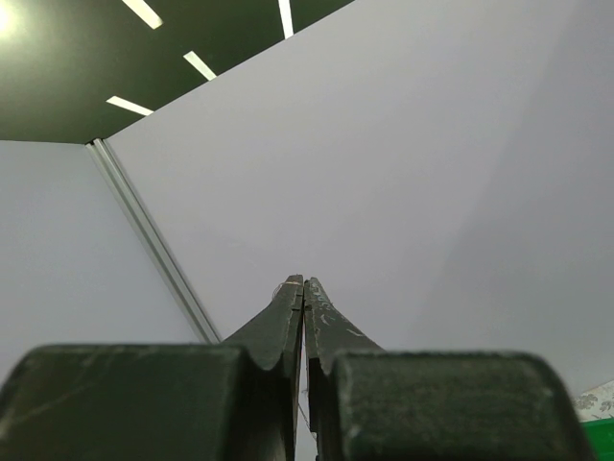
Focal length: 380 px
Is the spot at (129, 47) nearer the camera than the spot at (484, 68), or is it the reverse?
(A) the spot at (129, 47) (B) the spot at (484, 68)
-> (B) the spot at (484, 68)
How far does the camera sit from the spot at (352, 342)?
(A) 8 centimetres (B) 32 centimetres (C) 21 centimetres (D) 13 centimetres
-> (A) 8 centimetres
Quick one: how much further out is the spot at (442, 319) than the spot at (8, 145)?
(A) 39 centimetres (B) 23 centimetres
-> (B) 23 centimetres
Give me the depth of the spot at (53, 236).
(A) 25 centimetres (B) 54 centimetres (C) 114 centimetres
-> (B) 54 centimetres
